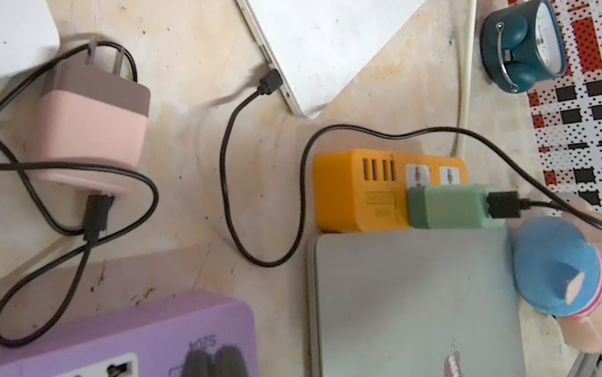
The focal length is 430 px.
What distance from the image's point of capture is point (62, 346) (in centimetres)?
14.2

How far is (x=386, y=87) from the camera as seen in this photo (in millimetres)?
373

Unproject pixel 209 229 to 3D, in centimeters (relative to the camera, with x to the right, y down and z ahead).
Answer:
(-4.9, 2.0, 22.6)

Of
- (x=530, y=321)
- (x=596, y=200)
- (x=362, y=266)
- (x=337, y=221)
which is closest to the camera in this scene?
(x=337, y=221)

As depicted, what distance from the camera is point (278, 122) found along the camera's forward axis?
0.888 ft

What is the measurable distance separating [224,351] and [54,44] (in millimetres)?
131

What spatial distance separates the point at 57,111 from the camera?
14.2 cm

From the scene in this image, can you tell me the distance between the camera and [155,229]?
20.1 cm

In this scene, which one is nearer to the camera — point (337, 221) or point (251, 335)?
point (251, 335)

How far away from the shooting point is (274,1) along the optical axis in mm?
256

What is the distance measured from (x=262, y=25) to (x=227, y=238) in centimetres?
11.7

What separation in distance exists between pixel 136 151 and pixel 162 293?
71mm

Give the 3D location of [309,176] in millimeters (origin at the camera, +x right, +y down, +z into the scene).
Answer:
(3, -8, 291)

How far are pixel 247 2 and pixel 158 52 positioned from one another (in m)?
0.07

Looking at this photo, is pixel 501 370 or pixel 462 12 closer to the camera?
pixel 501 370

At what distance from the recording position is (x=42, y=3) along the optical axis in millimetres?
147

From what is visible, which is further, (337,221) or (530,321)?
(530,321)

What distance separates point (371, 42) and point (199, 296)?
0.22 metres

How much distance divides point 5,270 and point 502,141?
0.54m

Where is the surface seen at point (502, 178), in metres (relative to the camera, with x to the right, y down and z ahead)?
(0.221, -0.015, 0.553)

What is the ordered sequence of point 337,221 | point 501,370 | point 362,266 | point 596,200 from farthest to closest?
point 596,200 → point 501,370 → point 362,266 → point 337,221

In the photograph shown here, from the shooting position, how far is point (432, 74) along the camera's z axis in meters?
0.44

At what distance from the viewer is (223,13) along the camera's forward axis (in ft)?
0.78
